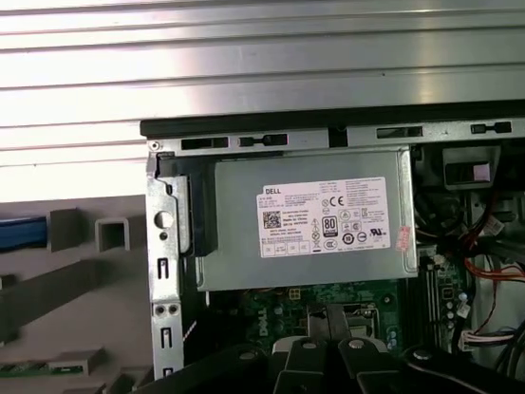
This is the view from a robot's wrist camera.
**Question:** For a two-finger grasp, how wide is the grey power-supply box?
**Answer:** 77mm

